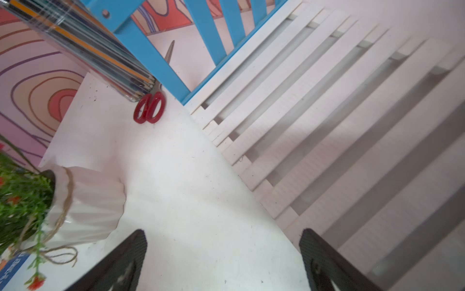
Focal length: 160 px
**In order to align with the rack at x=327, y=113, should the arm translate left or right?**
Right.

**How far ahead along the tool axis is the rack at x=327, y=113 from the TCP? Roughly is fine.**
Approximately 0.10 meters.

